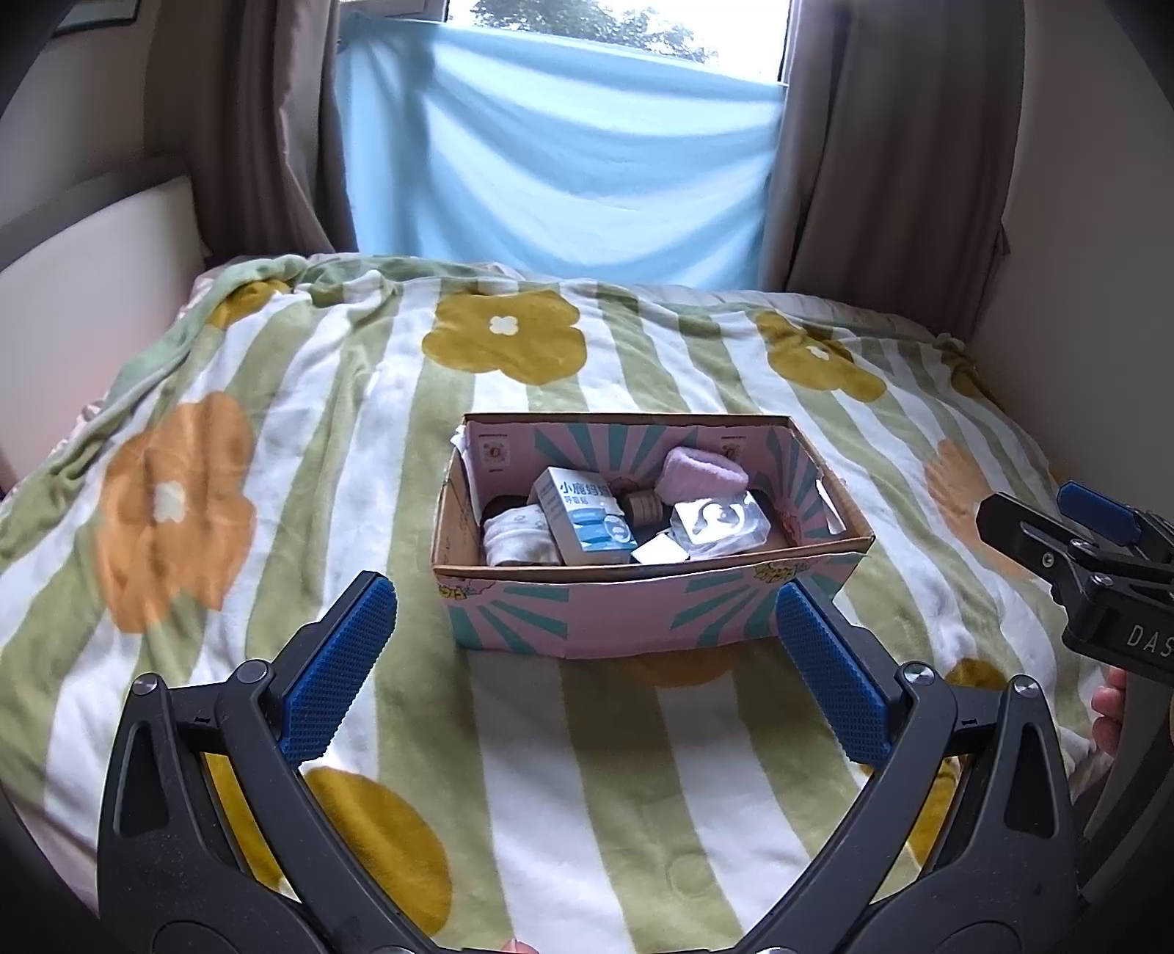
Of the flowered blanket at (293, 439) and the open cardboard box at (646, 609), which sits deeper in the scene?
The flowered blanket
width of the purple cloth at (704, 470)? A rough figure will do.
~4 centimetres
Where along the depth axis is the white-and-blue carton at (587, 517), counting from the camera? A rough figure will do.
~36 centimetres
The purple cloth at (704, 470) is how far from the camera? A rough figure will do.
~38 centimetres
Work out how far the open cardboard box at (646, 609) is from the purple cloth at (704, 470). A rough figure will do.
~15 centimetres
